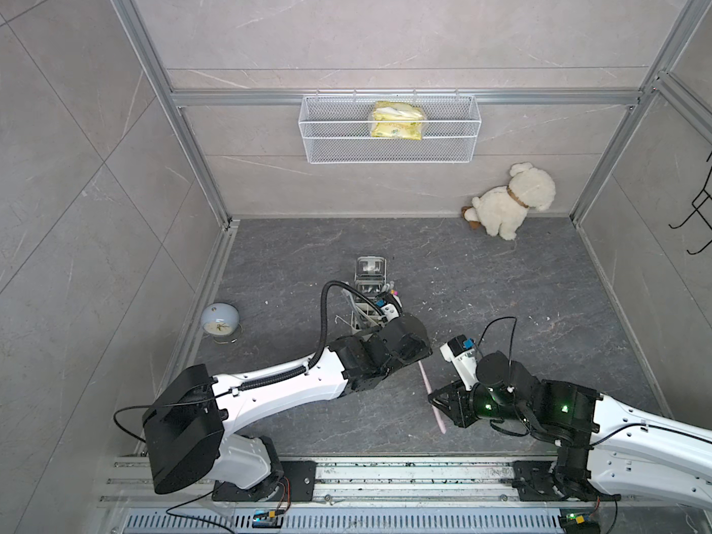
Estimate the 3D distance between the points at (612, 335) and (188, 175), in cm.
124.3
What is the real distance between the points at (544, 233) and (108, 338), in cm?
119.8
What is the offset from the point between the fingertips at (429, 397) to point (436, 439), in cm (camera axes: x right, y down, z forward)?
2.5, 12.4, 7.9
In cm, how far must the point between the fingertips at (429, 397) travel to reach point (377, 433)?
17.6
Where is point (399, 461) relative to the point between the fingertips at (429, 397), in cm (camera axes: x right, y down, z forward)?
-5.6, 16.0, 5.8
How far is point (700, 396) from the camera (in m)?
0.813
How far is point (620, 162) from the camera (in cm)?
106.5
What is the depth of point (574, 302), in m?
1.035
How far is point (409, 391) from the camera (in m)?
0.873
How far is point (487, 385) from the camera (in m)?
0.556
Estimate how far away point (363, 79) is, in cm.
91.5
